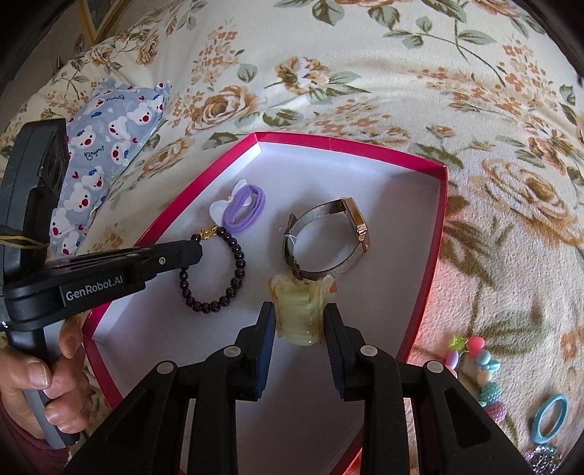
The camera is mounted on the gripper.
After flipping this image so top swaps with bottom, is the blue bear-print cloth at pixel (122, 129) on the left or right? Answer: left
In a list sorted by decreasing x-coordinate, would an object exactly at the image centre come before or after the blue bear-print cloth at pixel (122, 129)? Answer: before
